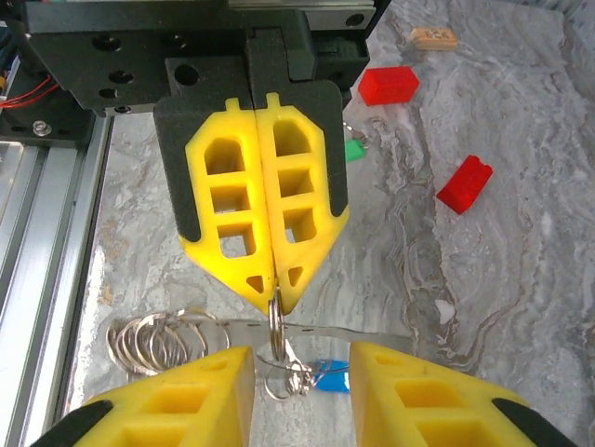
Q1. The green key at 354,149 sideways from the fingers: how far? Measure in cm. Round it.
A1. right 6

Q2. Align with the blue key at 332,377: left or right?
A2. right

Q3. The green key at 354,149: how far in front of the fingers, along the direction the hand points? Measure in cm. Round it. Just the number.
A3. 31

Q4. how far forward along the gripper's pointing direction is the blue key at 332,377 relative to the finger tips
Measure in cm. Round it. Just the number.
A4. 13

